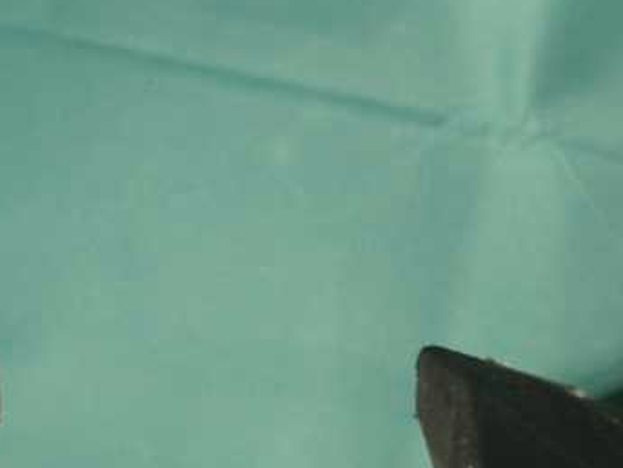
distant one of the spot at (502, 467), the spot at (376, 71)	spot at (376, 71)
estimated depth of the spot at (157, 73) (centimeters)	37
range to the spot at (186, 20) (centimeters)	37
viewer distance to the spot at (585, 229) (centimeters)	39
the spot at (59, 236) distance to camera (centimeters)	38
